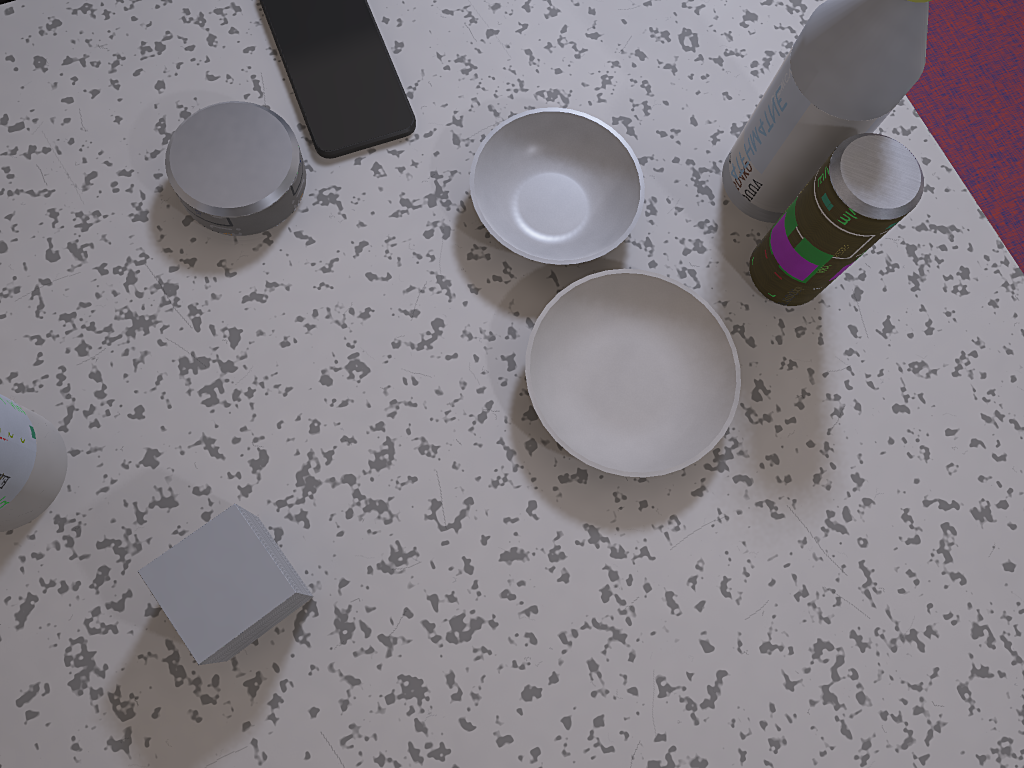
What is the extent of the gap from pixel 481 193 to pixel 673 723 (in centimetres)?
35.3

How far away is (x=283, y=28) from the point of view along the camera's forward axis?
1.941ft

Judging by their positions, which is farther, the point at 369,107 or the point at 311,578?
the point at 369,107

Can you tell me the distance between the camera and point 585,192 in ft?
1.894

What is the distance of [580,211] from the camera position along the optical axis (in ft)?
1.879

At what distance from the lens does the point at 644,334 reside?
55.0 centimetres

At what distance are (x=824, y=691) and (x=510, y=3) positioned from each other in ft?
1.719

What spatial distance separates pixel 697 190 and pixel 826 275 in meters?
0.121

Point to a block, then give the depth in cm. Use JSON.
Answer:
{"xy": [225, 585], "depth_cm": 43.2}

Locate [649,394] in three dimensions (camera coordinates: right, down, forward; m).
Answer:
(0.090, 0.007, 0.538)

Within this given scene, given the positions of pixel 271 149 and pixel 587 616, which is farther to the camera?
pixel 271 149

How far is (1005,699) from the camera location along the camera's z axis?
50.4 centimetres

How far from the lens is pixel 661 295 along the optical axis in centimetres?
54.3

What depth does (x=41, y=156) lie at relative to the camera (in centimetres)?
55.8

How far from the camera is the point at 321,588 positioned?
19.38 inches

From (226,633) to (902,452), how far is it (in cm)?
43.0

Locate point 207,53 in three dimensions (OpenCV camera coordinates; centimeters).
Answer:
(-21.8, -23.6, 59.0)
